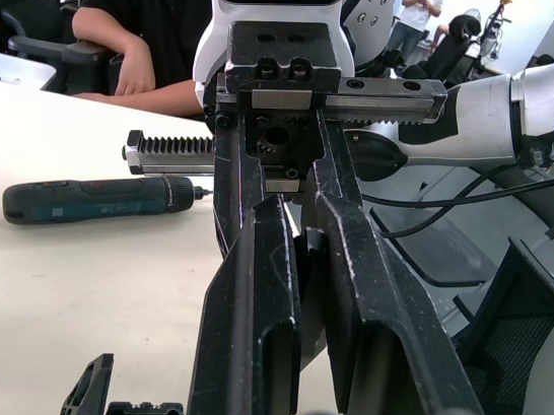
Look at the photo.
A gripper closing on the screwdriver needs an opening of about 36 millimetres.
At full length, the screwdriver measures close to 196 millimetres.
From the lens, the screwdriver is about 366 millimetres away.
